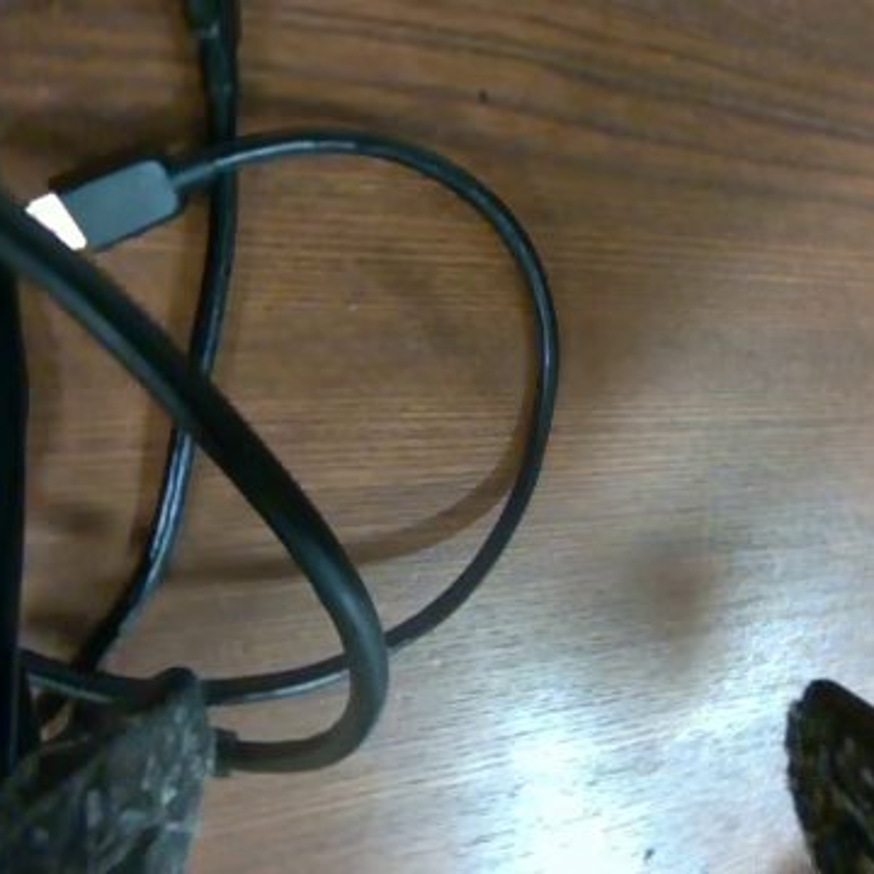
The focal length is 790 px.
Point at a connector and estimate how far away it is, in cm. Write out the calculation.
Position in the image: (122, 202)
Endpoints: (92, 175), (120, 239)
Apparent size = √((120 − 92)² + (239 − 175)²) = 70 px
Actual size ≈ 1.3 cm
Depth = focal length × actual size / apparent size = 790 × 1.3 / 70 = 14.7 cm
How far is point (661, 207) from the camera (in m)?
0.22
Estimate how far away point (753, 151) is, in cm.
22.5
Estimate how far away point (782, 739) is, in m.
0.28
